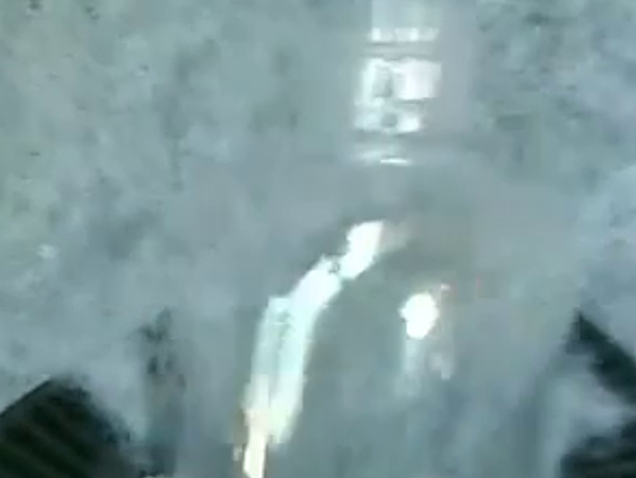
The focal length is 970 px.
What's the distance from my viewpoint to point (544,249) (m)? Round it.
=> Roughly 0.12 m.
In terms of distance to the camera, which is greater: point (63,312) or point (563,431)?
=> Probably point (63,312).
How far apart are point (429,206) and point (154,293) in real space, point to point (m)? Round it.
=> About 0.04 m.
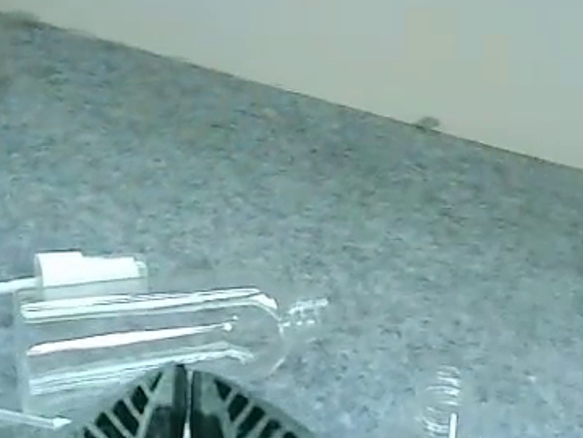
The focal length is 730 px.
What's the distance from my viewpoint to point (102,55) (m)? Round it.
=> Roughly 0.45 m.
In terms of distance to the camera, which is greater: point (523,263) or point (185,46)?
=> Probably point (185,46).
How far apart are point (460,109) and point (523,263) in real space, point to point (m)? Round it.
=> About 0.12 m.
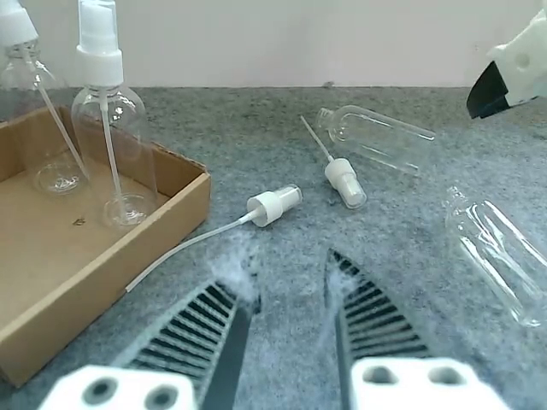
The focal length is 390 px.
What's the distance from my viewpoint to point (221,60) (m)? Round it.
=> Roughly 0.43 m.
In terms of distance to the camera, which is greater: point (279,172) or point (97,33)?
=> Probably point (279,172).
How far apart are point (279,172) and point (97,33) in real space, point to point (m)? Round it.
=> About 0.18 m.
